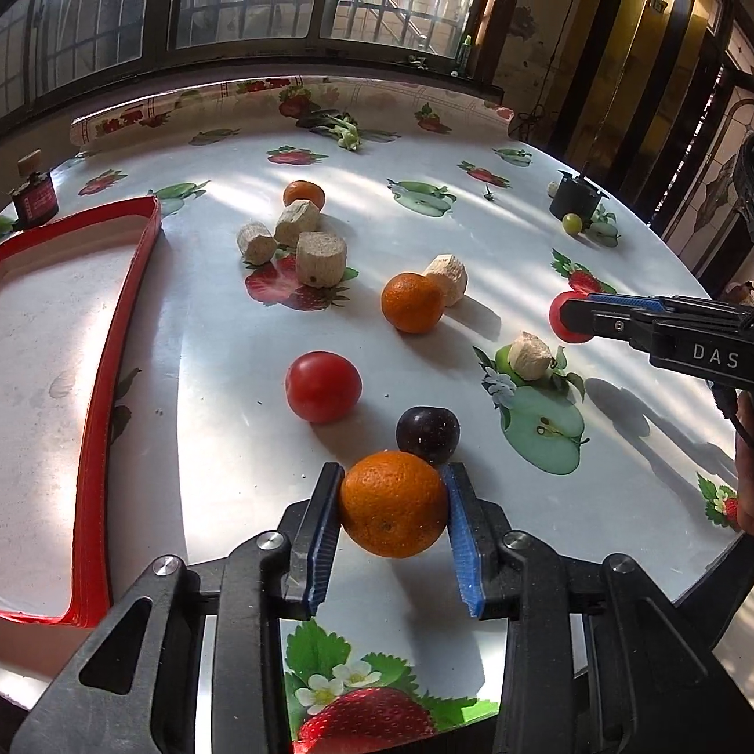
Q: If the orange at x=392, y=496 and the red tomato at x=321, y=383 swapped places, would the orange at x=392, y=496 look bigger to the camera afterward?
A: no
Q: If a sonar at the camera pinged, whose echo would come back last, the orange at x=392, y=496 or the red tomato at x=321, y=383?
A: the red tomato
